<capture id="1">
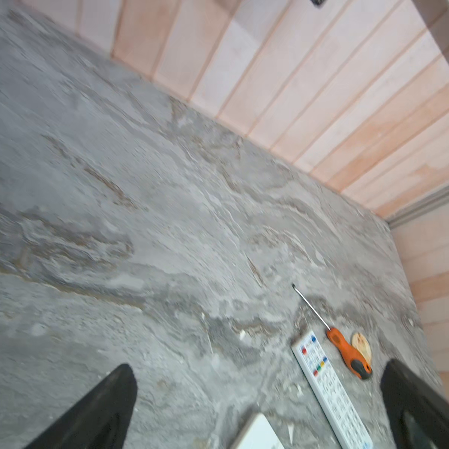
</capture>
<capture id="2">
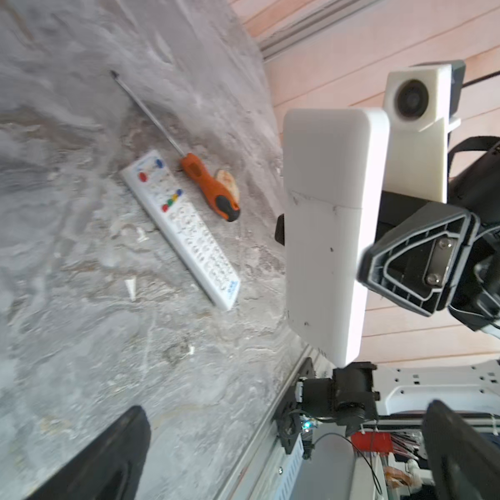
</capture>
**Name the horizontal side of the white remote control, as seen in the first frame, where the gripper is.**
Left.

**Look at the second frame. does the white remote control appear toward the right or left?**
Left.

